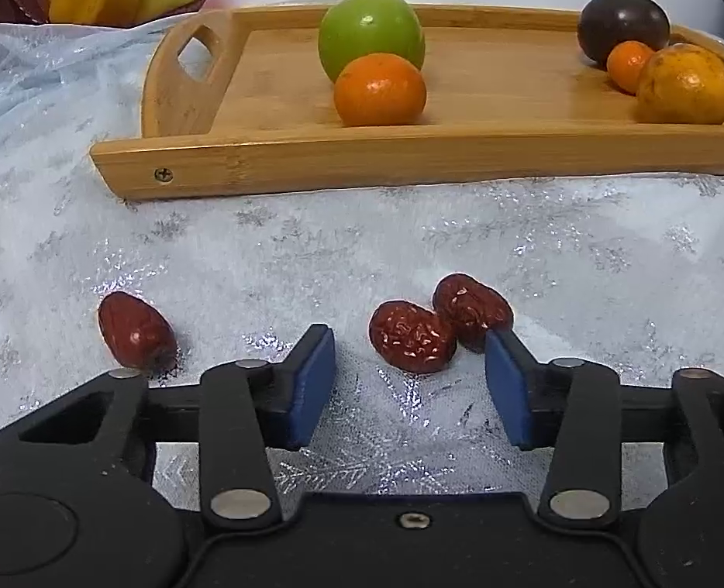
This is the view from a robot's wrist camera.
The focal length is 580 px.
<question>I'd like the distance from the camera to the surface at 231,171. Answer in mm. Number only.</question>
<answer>231</answer>
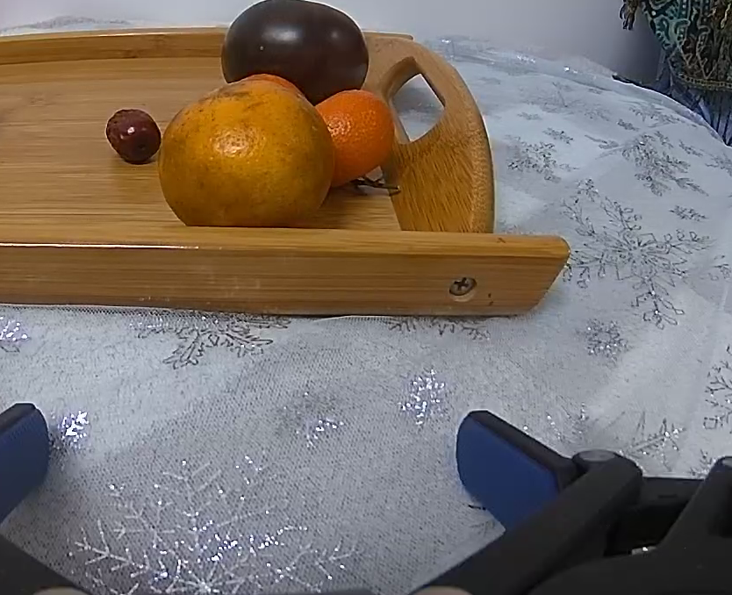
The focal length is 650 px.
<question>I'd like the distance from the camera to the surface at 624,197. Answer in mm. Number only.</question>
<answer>289</answer>
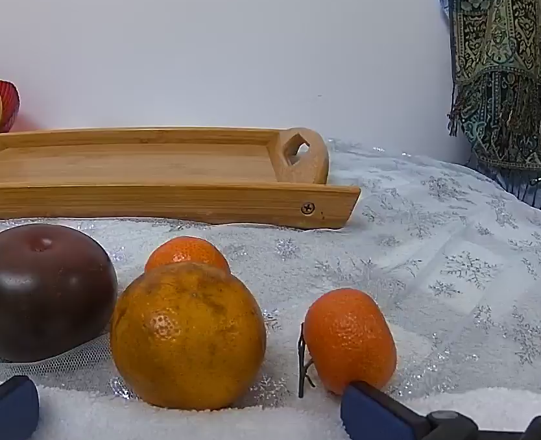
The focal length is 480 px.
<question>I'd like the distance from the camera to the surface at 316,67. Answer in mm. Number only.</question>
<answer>763</answer>
